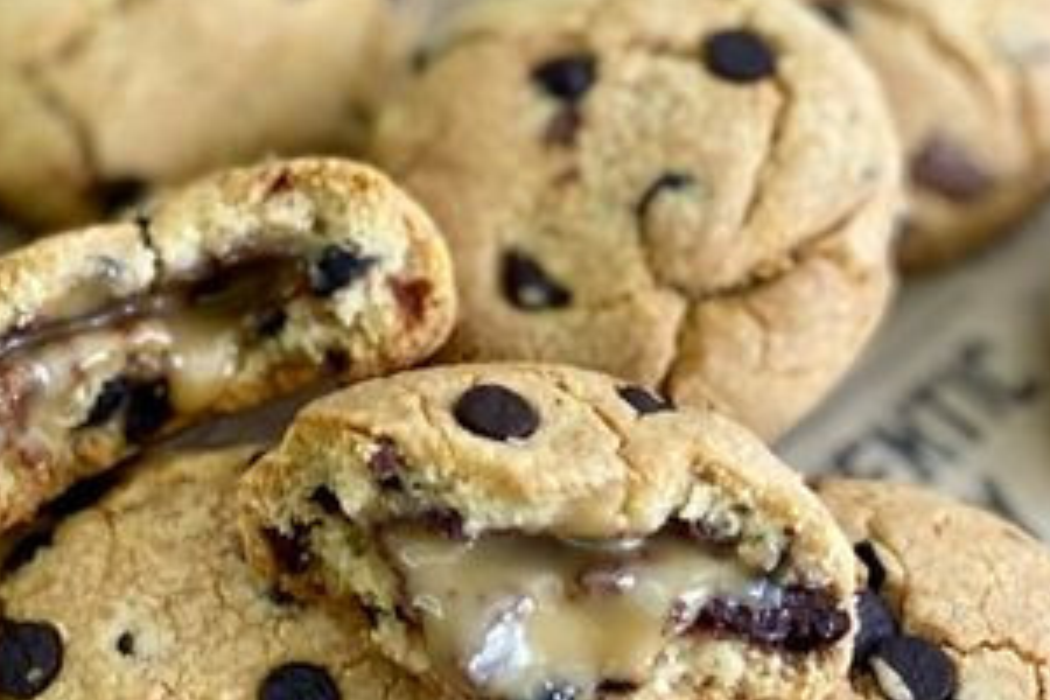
(1) Please report the distance between the lens and the spot at pixel (x=614, y=638). (Unit: centimetres)
Solution: 46.6
(2) Is the cookie with cracked surface near (x=561, y=547) further away from the camera than the spot at pixel (x=229, y=47)? Reply YES or NO.
Solution: NO
(3) How far does the spot at pixel (x=341, y=96) lie from the point of view of this shot (centimetres)?
Solution: 55.9
(4) Based on this photo, what's the distance between the cookie with cracked surface near (x=561, y=547) and the spot at pixel (x=614, y=638) (centimetres)?
Solution: 1.4
